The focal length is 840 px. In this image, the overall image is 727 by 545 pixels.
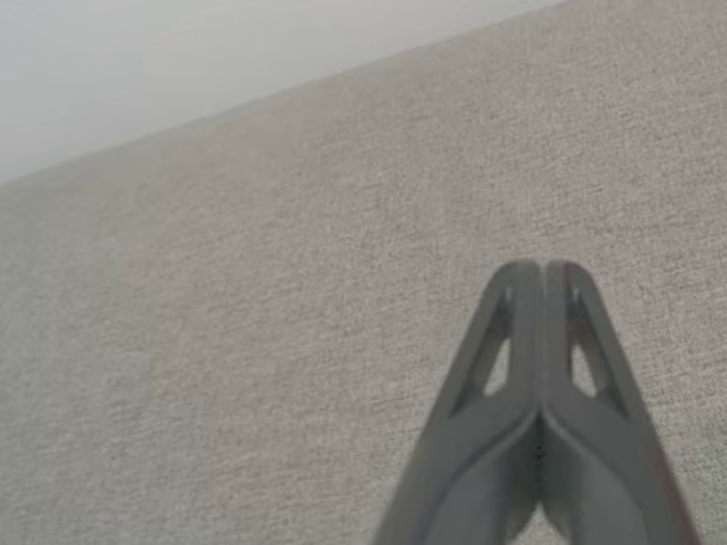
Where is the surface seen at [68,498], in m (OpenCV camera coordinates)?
(-0.086, 0.067, 0.288)

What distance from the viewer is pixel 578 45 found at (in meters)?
0.352

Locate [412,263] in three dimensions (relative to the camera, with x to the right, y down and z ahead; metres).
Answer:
(0.017, -0.003, 0.287)

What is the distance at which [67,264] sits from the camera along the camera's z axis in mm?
405

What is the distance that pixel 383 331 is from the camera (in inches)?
10.67

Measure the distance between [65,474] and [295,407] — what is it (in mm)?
82

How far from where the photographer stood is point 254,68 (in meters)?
0.643

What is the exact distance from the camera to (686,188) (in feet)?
0.828

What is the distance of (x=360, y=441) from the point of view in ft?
0.806

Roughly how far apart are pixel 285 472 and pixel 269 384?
3.5cm

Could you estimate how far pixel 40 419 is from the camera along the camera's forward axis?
0.324m

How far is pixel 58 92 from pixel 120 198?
10.97 inches

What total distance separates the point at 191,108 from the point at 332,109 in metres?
0.287

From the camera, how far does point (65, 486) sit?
0.294 meters

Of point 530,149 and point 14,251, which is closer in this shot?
point 530,149

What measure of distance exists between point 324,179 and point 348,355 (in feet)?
0.345

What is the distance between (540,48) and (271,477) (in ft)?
0.716

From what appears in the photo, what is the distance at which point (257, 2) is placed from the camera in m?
0.609

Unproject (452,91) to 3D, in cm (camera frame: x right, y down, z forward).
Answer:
(3.9, -8.0, 36.9)
